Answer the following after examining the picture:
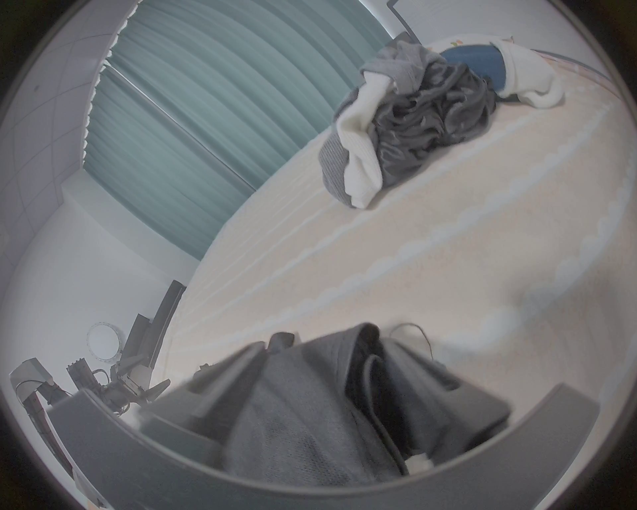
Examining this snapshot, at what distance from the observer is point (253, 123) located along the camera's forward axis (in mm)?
1129

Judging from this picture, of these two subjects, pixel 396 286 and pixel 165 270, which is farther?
pixel 165 270

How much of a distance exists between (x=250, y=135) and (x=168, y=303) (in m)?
2.262

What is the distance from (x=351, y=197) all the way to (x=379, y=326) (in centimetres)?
14.2

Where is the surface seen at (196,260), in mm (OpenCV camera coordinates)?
(-1874, 73, 2326)

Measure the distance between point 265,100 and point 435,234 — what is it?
5.054 ft

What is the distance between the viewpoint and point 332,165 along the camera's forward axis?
0.630 feet

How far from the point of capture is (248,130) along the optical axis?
3.847 feet

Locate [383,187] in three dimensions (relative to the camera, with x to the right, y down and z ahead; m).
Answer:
(0.076, -0.079, 0.186)

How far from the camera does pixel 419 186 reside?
158mm

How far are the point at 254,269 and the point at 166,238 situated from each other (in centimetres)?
273.7

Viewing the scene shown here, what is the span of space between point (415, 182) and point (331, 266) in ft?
0.428

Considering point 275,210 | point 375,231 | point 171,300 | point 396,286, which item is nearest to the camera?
point 396,286

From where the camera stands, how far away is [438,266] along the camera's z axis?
0.106 m

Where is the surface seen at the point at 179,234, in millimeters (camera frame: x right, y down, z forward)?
(-1911, -283, 1979)

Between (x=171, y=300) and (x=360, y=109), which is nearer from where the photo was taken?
(x=360, y=109)

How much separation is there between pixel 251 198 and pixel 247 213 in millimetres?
355

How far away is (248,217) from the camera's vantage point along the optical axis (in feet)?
2.333

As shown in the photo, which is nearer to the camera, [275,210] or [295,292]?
[295,292]

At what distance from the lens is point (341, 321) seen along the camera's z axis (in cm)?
13.5

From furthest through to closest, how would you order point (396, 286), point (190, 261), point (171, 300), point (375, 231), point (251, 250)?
point (190, 261), point (171, 300), point (251, 250), point (375, 231), point (396, 286)

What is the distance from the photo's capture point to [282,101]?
1.020 meters

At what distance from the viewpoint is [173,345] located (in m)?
0.510
